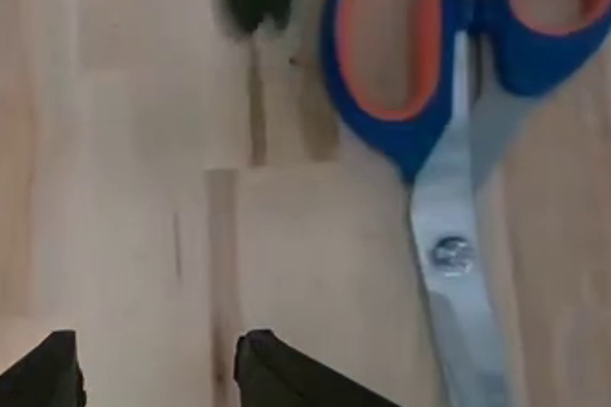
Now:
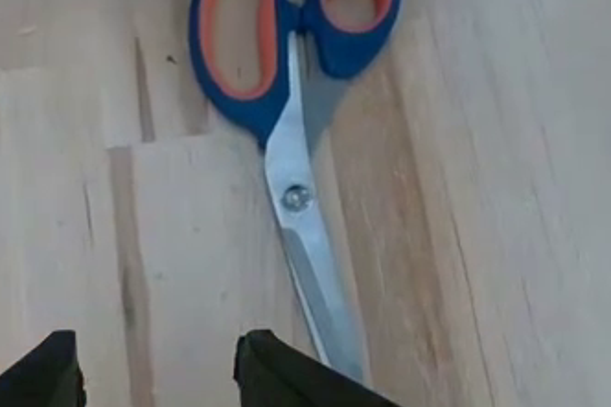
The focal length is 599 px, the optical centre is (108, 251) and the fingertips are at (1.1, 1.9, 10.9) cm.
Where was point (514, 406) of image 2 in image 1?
out of view
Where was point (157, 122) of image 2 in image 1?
[271, 142]
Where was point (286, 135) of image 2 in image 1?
[442, 170]
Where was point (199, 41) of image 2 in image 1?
[333, 42]
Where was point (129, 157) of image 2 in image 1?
[233, 184]
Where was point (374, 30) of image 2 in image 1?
[582, 32]
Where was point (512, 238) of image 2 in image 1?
out of view
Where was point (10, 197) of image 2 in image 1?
[85, 223]
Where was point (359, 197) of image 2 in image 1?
[540, 258]
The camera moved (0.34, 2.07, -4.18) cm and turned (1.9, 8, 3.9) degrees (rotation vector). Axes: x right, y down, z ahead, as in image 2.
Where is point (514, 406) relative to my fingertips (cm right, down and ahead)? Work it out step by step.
Match in image 1: out of view, so can't triangulate
Depth by eye ≈ 20.7 cm
Right of the camera ≈ 14.2 cm
Down from the camera ≈ 5.4 cm
Offset = (right, down, depth) - fingertips = (14.2, 5.4, 20.7) - (1.1, 1.9, 10.9) = (13.1, 3.5, 9.8) cm
Between the fingers? no
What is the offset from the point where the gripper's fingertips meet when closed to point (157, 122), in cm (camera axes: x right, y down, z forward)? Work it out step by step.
Match in image 1: (271, 142)
Lens distortion: small
With the camera's turn undone = (271, 142) rotated by (-1.9, -8, -3.9) degrees = (177, 157)
Disparity in y = 157 - 122 = 35 px
Pixels from centre = 157 - 251 = -94 px
Depth = (focal length * move down - pixels from centre * move ahead) / disparity = (599 * 2.07 - (-94) * (-4.18)) / 35 = (1239.93 - 392.92) / 35 = 847.01 / 35 = 24.2 cm
Right of the camera = (x - centre x) * depth / focal length = (157 - 108) * 24.2 / 599 = 2.0 cm
Down from the camera = (y - centre y) * depth / focal length = (122 - 251) * 24.2 / 599 = -5.2 cm
Offset = (right, down, depth) - fingertips = (2.0, -5.2, 24.2) - (1.1, 1.9, 10.9) = (0.9, -7.1, 13.3) cm
Between the fingers? no
